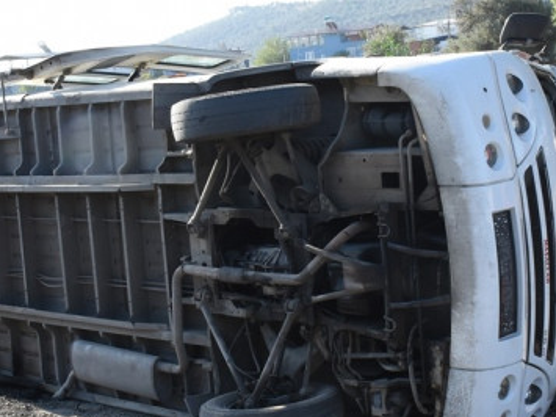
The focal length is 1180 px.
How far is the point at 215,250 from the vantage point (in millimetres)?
6161

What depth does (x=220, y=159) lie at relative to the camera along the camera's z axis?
590cm

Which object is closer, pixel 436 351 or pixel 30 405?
pixel 436 351

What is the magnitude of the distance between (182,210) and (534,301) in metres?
2.03

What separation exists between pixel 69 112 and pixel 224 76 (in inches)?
60.6

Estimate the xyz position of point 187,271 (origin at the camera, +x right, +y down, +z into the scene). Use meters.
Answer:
(-0.48, 0.34, 6.23)

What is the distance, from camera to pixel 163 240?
257 inches

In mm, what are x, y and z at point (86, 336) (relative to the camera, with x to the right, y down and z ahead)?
(-1199, 801, 7347)

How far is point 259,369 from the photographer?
634 centimetres

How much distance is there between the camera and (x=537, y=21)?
21.7 feet

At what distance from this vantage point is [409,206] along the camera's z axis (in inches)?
216

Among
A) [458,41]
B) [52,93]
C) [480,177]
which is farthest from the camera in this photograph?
[458,41]

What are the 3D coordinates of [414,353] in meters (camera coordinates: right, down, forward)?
(0.64, 0.68, 5.51)

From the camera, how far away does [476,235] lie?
5178mm

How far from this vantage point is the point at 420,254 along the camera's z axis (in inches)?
212

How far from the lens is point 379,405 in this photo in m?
5.61

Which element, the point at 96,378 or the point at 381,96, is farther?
the point at 96,378

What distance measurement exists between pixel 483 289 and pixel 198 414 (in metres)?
1.88

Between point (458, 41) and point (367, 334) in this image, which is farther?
point (458, 41)

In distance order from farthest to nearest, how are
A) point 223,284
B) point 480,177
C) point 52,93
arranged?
point 52,93 → point 223,284 → point 480,177

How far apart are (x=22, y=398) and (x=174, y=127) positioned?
9.14 ft

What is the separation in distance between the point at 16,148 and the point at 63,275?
0.98m

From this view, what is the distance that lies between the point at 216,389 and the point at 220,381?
53 millimetres
